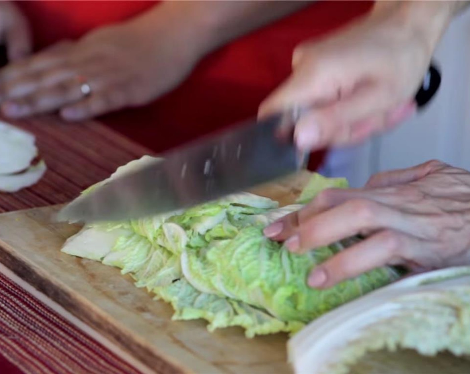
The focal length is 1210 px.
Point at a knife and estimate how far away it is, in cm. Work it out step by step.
Location: (206, 169)
Endpoints: (59, 219), (437, 87)
Size in pixels = √((437 - 59)² + (219 - 87)²) = 400 px
Real size ≈ 31.0 cm
Distance = focal length × real size / size in pixels = 1210 × 31.0 / 400 = 93.8 cm
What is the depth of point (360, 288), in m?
0.891
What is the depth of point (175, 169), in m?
0.942
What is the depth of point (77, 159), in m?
1.215
